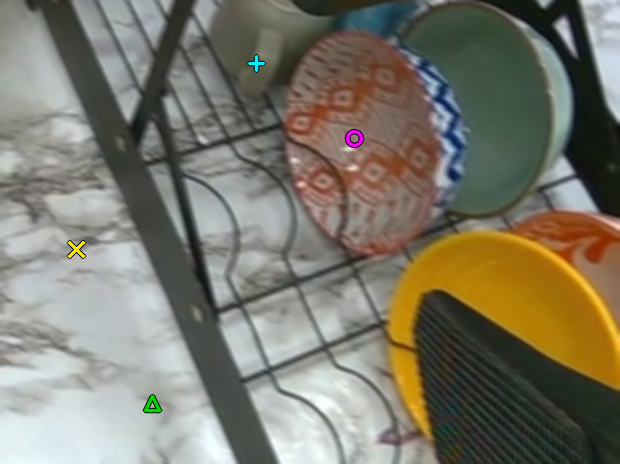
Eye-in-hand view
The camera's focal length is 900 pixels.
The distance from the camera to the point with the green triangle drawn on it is 45.1 cm.
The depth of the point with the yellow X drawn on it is 47.1 cm.
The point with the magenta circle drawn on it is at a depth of 51.8 cm.
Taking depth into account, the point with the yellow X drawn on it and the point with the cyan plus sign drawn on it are 13.8 cm apart.
